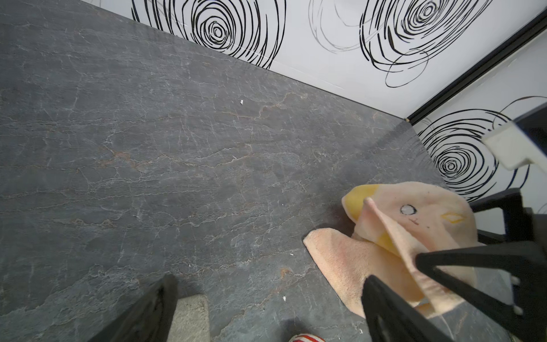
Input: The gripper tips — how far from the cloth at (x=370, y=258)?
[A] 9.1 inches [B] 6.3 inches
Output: [A] 9.1 inches
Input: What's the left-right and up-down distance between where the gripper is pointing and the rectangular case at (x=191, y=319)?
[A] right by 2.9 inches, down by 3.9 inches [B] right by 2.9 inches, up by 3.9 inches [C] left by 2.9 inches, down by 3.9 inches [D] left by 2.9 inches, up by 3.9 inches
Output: [C] left by 2.9 inches, down by 3.9 inches
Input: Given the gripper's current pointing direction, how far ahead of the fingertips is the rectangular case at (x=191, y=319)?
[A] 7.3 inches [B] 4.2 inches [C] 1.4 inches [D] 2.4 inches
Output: [C] 1.4 inches
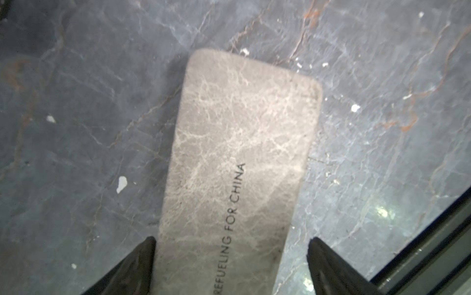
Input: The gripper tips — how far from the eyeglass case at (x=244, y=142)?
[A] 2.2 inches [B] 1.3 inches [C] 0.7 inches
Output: [A] 2.2 inches
